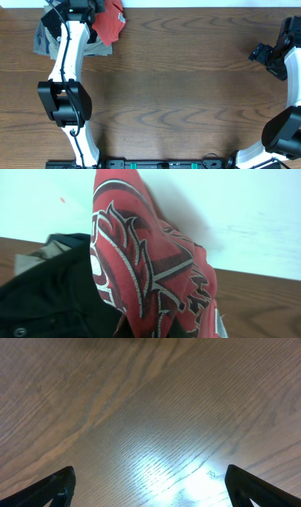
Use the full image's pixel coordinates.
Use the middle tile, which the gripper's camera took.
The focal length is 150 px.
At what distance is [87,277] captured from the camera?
0.222m

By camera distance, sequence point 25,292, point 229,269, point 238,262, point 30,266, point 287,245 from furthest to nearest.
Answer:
1. point 229,269
2. point 238,262
3. point 287,245
4. point 30,266
5. point 25,292

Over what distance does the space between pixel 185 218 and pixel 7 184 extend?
0.307 m

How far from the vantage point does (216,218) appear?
24.8 cm

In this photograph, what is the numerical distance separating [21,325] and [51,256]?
0.118 m

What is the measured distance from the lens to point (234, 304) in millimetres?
343

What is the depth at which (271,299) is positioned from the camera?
348mm

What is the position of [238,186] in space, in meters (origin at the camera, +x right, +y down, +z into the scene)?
(0.112, -0.087, 0.195)

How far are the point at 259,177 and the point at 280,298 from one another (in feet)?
1.007

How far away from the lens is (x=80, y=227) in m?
0.327

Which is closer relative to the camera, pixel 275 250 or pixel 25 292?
pixel 25 292

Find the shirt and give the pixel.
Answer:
[140,263]

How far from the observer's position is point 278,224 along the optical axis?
0.774 feet

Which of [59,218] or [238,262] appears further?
[238,262]

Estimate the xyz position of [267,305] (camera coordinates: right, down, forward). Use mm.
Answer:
(260, 118, 340)

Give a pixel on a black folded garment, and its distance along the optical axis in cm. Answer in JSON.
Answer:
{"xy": [52, 296], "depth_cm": 21.9}

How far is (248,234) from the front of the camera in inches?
10.46

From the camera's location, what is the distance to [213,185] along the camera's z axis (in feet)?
0.657

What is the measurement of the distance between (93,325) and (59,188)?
0.220m
